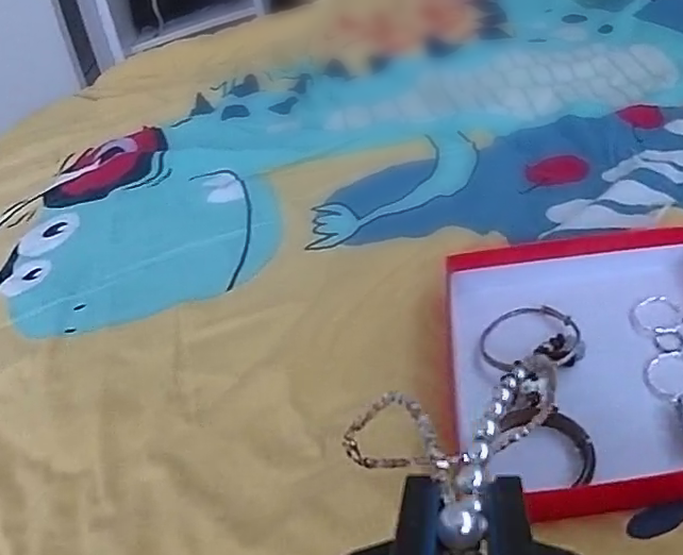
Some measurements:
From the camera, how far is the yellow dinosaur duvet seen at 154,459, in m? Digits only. 0.445
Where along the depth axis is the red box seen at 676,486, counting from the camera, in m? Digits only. 0.306
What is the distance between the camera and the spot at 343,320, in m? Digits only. 0.503
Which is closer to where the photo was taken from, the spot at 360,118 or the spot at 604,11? spot at 360,118
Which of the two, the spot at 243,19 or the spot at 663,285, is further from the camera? spot at 243,19
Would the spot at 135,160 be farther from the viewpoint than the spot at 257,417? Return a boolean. true
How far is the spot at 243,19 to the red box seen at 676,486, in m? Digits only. 1.578
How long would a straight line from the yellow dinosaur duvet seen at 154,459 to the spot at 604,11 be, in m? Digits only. 0.895
